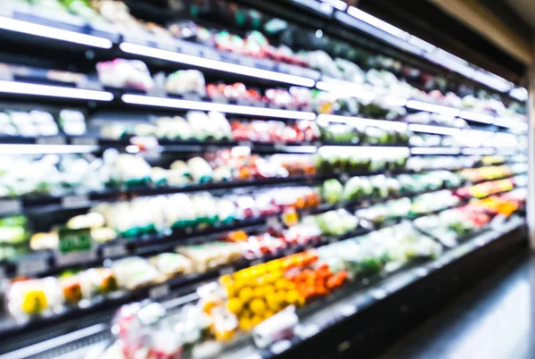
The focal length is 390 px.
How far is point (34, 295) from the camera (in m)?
1.45
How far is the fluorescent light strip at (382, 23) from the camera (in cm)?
258.8
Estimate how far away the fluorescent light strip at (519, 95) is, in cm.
532.0
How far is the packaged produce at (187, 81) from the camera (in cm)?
192.0
